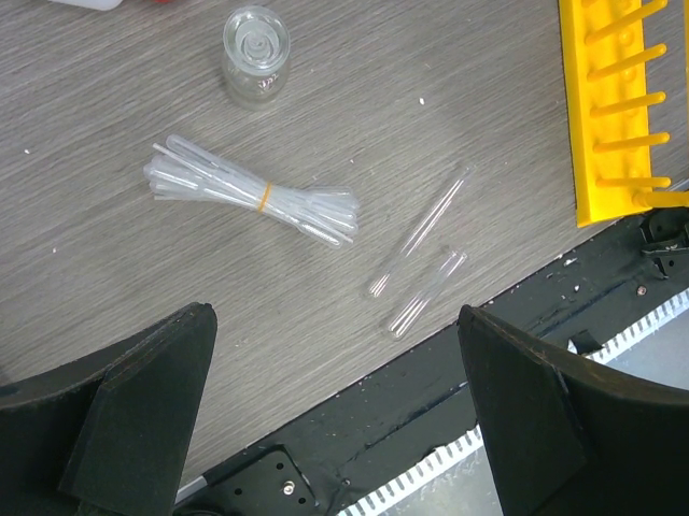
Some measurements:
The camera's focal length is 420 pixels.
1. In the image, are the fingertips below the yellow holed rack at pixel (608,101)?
yes
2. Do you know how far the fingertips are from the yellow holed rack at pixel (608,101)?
about 376 millimetres
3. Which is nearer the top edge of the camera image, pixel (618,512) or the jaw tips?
the jaw tips
